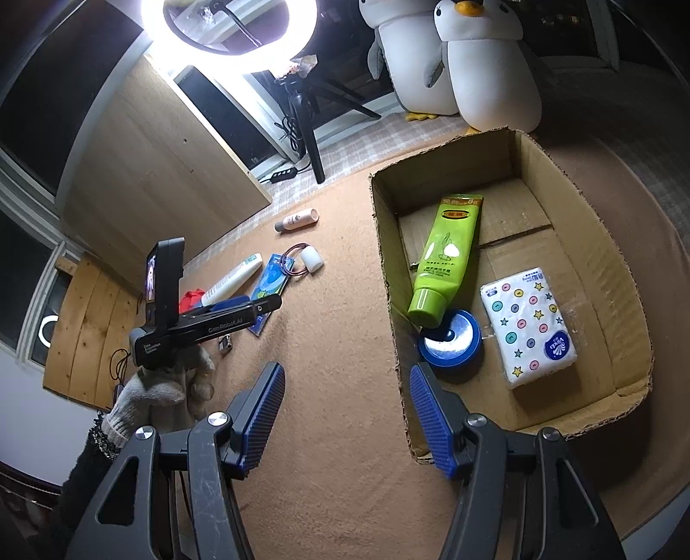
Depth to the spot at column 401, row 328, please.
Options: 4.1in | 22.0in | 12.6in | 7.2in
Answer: 7.2in
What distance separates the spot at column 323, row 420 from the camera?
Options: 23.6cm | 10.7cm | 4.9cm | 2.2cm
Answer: 23.6cm
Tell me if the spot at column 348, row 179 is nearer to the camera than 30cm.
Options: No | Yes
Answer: No
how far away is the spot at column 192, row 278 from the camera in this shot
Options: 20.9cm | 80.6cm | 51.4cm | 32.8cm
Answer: 51.4cm
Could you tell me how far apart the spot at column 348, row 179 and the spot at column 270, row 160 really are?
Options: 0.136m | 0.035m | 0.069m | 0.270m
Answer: 0.270m
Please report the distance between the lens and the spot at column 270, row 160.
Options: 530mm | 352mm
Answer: 530mm
